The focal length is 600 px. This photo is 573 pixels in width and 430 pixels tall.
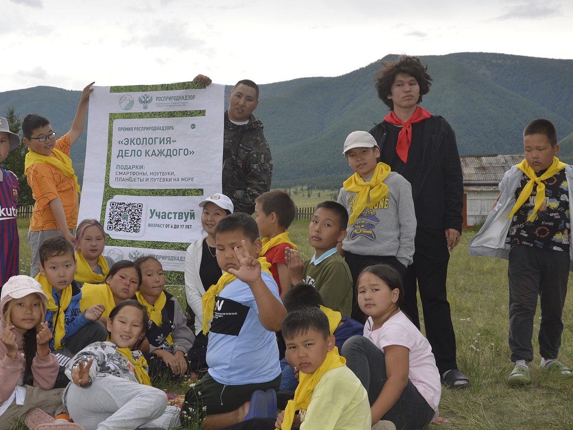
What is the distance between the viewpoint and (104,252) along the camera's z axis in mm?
6318

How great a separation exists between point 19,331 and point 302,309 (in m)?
1.94

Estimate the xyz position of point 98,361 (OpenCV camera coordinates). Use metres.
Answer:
(-1.23, 0.96, 3.81)

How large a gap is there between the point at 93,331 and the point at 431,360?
8.18ft

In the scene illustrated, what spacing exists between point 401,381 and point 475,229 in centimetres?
3051

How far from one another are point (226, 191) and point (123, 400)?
9.63 feet

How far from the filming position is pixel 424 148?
5.24 meters

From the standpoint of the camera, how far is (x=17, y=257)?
15.8 feet

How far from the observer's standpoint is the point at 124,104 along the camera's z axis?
6.53 m

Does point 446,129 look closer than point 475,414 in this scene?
No

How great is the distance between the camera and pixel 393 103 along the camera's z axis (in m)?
5.54

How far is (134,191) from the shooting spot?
6.39 m

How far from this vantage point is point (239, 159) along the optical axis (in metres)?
6.13

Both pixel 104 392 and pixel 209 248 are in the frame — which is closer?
pixel 104 392

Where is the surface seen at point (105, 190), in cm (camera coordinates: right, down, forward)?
(-200, -27, 650)

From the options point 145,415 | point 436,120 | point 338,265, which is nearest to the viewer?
point 145,415

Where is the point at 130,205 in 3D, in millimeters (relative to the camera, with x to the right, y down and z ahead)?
(-1694, -106, 6386)

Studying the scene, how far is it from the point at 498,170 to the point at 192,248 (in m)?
37.4

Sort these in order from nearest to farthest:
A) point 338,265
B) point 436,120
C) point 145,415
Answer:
point 145,415, point 338,265, point 436,120

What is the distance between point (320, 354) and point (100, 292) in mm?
2347

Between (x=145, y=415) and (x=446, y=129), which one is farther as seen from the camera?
(x=446, y=129)

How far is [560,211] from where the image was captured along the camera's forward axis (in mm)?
5294

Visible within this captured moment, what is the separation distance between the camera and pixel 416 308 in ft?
16.8
